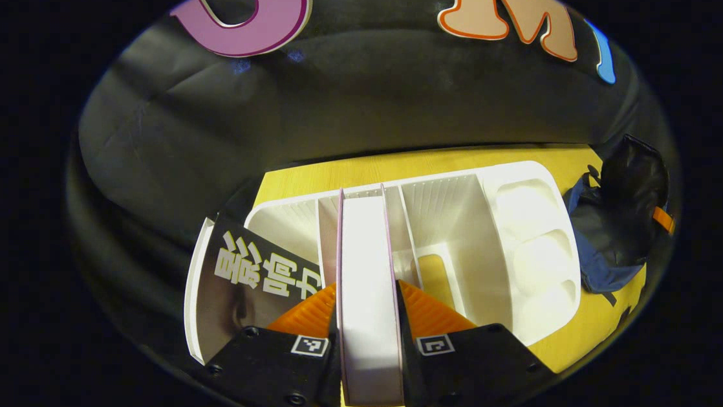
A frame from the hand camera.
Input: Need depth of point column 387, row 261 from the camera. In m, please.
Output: Estimated at 0.127 meters.
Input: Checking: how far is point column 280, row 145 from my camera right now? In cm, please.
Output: Maybe 38.3 centimeters.
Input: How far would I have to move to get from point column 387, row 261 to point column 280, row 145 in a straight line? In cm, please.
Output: Around 35.9 centimeters, point to point.
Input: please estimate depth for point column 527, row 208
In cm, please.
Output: The camera is 16.8 centimeters from point column 527, row 208.
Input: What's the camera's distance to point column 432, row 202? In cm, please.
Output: Maybe 22.4 centimeters.
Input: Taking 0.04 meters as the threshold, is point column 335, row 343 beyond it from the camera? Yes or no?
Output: Yes.
